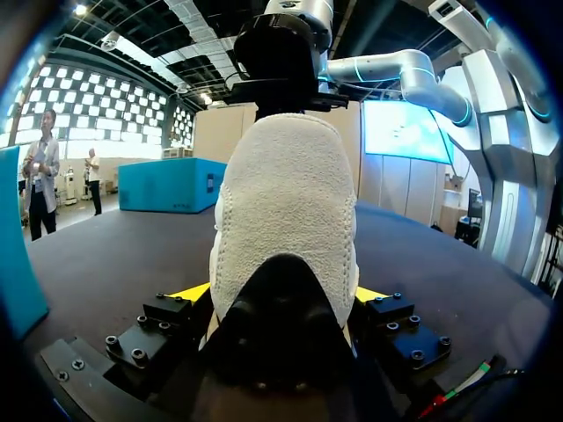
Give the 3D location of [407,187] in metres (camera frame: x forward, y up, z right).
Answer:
(2.082, 0.378, 1.742)

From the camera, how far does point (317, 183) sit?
0.079 m

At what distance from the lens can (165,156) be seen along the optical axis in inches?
144.57

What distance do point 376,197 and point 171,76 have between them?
255.25 inches

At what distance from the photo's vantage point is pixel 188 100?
5593 mm

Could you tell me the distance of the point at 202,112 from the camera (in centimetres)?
232.9

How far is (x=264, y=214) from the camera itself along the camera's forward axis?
0.253 ft

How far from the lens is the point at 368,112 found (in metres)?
1.711

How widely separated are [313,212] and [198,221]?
35.6 centimetres

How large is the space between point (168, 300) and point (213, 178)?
51.8 cm

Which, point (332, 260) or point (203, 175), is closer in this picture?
point (332, 260)

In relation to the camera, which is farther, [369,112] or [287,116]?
[369,112]

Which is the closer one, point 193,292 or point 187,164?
point 193,292

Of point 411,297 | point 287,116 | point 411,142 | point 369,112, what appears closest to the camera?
point 287,116

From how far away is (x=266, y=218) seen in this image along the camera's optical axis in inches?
3.02

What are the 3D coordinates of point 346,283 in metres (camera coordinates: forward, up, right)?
(0.073, -0.029, 0.029)

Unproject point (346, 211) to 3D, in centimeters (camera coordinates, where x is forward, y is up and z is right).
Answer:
(7.8, 0.2, 2.9)

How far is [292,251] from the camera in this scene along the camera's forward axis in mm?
73

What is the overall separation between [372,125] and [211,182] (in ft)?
6.353

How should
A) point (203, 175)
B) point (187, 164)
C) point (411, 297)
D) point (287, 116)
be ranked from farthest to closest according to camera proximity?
point (203, 175)
point (187, 164)
point (411, 297)
point (287, 116)

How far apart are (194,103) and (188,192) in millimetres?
7464

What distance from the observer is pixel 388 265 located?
0.680 ft

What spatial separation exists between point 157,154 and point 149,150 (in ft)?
1.169
